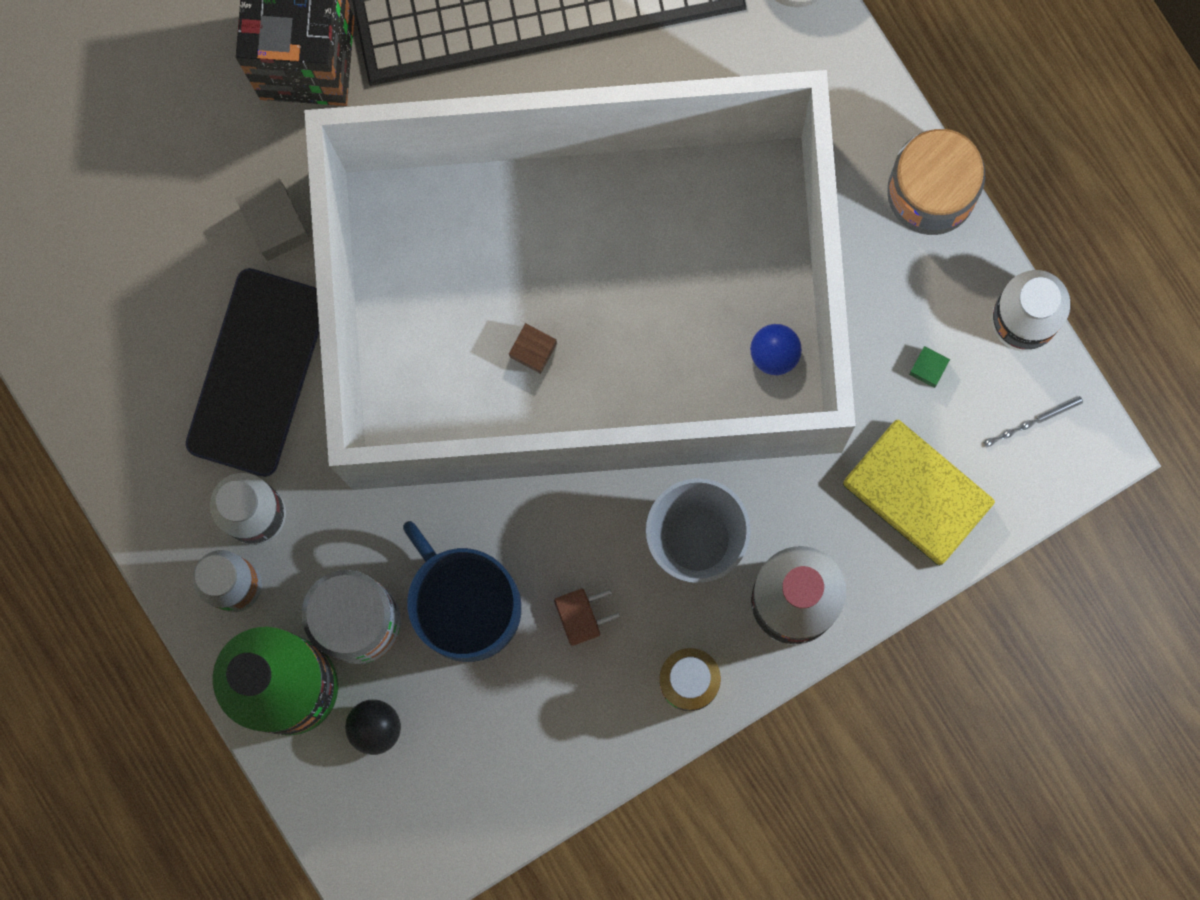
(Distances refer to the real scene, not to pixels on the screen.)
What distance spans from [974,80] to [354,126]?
1.003m

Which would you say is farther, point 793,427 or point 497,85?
point 497,85

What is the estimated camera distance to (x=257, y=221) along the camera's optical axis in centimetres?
299.9

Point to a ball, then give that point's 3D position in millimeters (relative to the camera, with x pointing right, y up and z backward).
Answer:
(776, 349), at (135, 77, -2988)

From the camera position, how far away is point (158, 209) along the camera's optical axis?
3049 mm

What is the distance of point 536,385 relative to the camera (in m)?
3.028

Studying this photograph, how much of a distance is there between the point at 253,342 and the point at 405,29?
0.891 feet

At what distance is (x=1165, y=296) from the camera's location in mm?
3666

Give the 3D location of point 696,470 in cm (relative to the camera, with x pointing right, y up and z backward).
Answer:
(7.5, -1.6, -302.3)

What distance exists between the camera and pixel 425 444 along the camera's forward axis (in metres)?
2.808

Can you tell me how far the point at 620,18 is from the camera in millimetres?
3039

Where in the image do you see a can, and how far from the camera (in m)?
(351, 617), 2.896 m

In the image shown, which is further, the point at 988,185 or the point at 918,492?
the point at 988,185

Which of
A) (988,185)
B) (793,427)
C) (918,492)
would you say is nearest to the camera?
(793,427)

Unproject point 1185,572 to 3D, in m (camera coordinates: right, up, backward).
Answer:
(0.547, -0.114, -3.642)

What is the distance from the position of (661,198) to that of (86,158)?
45.1 centimetres

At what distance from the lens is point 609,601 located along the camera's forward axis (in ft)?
9.893

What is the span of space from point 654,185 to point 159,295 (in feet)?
1.298

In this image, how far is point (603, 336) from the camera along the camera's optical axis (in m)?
3.031
